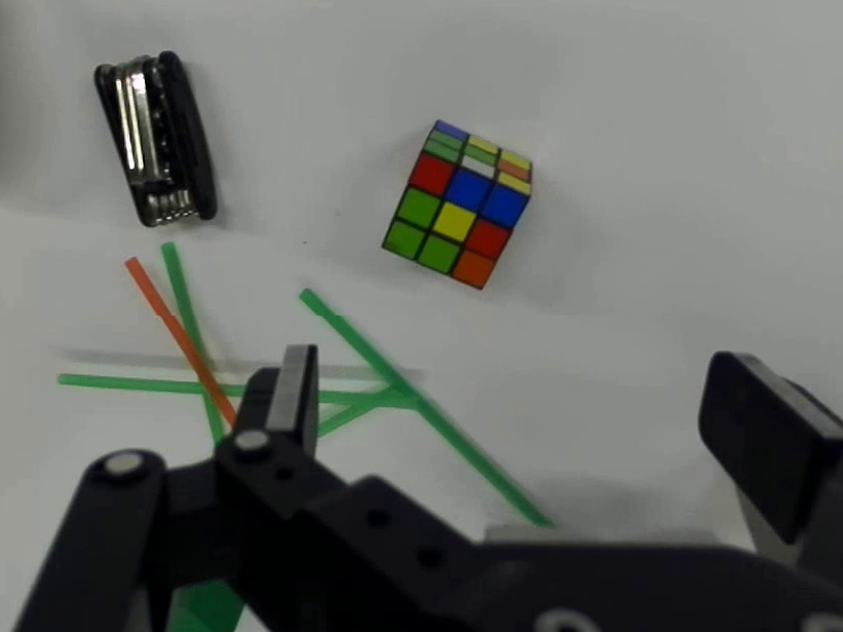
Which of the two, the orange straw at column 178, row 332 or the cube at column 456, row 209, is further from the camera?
The orange straw.
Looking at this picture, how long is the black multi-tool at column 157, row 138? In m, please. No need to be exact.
0.09m.
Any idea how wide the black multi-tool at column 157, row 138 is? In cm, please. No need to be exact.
5cm.
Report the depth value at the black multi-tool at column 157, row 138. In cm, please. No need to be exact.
37cm.
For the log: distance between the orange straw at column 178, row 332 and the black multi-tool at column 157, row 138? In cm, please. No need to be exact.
13cm.
